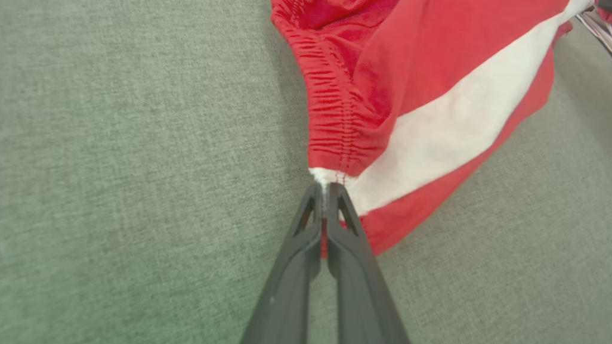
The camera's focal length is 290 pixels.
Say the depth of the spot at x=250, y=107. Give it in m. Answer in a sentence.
From the look of it, the spot at x=250, y=107 is 0.134 meters from the camera.
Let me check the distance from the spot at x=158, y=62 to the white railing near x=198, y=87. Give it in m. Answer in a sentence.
I don't see the white railing anywhere in the frame.
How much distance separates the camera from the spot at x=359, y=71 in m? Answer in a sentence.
Along the camera's viewing axis, the spot at x=359, y=71 is 0.127 meters out.
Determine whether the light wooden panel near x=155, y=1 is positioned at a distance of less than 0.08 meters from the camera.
There isn't a light wooden panel in this view.
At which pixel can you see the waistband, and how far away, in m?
x=332, y=94, 0.120 meters
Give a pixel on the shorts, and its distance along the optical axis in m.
x=433, y=46, 0.139 meters
